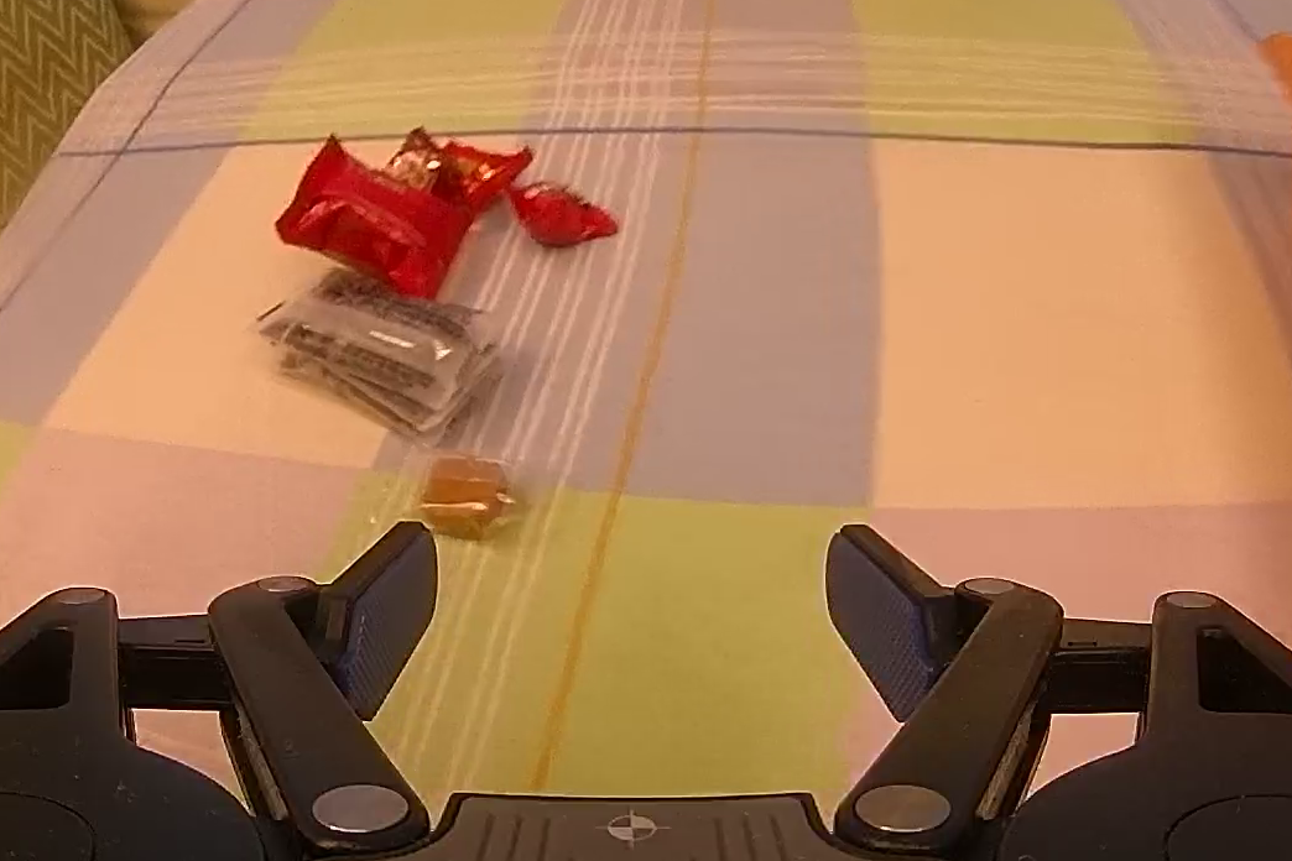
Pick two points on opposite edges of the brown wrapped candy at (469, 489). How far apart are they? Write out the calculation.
Actual size ≈ 2.4 cm
Endpoints: (458, 538), (478, 457)
Size in pixels = √((478 − 458)² + (538 − 457)²) = 83 px
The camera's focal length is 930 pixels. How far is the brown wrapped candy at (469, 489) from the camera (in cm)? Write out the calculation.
Distance from the camera = focal length × actual size ÷ size in pixels = 930 × 2.4 ÷ 83 = 26.9 cm
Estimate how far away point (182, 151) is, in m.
0.429
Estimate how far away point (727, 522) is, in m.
0.251
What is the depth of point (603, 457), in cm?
27.2
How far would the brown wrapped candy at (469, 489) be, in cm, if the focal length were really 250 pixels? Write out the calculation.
Distance from the camera = focal length × actual size ÷ size in pixels = 250 × 2.4 ÷ 83 = 7.2 cm
